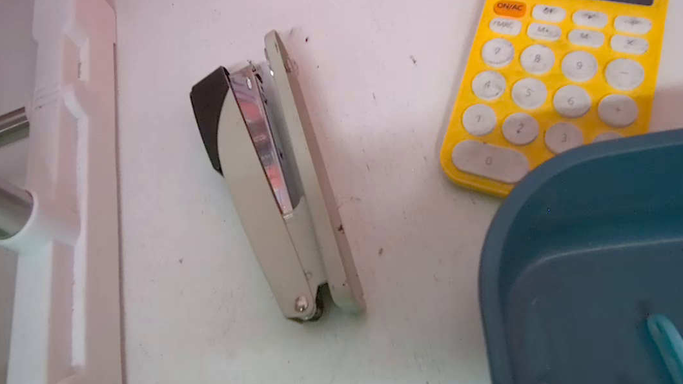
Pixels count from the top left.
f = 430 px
If this photo were rotated a quarter turn counterclockwise, would the stapler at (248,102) end up above or below the yellow calculator? below
Drawing a vertical line through the stapler, how many of the yellow calculator and the stapler lie strictly to its right in the picture: none or one? one
